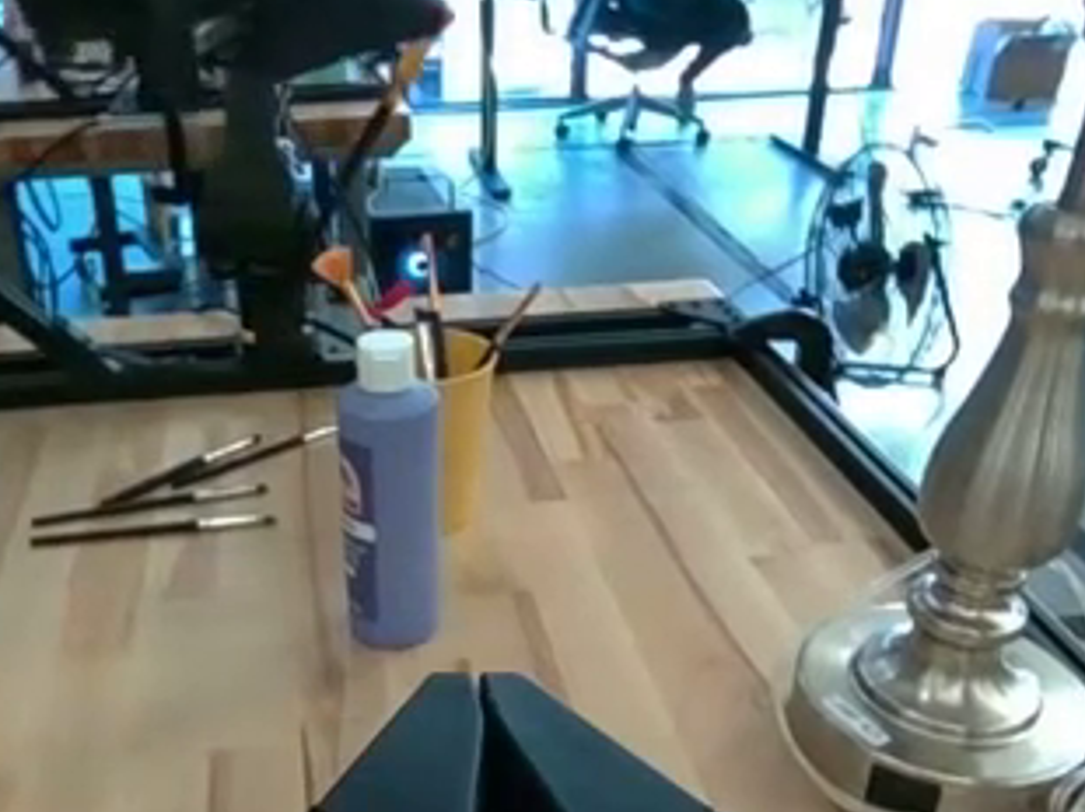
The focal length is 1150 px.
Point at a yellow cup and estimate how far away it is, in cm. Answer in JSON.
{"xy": [470, 383], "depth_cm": 64.0}
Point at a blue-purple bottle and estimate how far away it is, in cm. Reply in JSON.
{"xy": [390, 407], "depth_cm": 53.2}
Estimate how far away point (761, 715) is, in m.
0.54
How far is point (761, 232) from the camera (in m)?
3.44
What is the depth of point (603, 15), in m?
3.63
